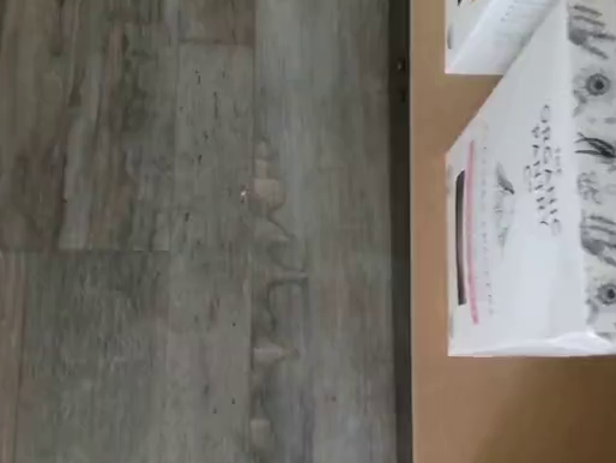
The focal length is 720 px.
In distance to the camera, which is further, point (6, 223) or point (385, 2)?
point (385, 2)

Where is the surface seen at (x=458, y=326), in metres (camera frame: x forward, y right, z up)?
(0.382, 0.080, -0.050)

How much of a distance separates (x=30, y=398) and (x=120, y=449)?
0.06 m

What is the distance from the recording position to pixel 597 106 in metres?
0.24

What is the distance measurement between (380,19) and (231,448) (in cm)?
31.3

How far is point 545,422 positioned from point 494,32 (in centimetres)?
21.3

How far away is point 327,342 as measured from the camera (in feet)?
1.55

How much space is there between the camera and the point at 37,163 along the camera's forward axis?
1.589 ft

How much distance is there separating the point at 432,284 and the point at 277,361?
11.9 cm

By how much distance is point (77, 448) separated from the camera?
0.45 meters

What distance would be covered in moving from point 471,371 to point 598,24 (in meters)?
0.21

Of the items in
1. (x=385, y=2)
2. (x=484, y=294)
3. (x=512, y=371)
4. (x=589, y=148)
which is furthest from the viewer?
(x=385, y=2)

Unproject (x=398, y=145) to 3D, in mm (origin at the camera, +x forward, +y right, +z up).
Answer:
(504, 63, 60)

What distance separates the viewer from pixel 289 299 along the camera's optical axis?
477mm

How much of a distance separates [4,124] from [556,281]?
1.262ft

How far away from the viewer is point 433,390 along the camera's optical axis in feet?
1.32

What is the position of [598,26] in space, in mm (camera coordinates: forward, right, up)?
(250, 100, 70)

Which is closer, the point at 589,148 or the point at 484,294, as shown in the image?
the point at 589,148

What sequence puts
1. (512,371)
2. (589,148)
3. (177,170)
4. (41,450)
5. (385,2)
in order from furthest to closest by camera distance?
(385,2), (177,170), (41,450), (512,371), (589,148)

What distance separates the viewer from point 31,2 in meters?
0.51

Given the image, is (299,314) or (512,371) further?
(299,314)

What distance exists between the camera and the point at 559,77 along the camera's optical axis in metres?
0.25

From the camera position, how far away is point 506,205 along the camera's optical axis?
0.996 feet
